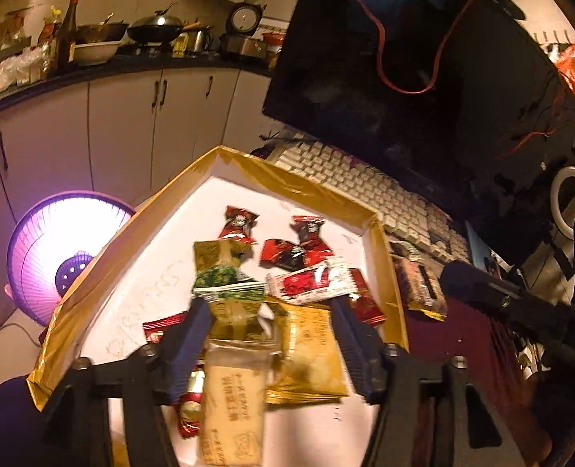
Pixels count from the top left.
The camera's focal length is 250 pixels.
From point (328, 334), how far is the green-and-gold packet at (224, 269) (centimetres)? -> It comes to 9.1 centimetres.
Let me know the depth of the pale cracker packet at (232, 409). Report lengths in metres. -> Its depth is about 0.109 metres.
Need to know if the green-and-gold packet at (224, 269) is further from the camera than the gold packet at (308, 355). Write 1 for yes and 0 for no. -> 1
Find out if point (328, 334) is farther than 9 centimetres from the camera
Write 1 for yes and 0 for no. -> 1
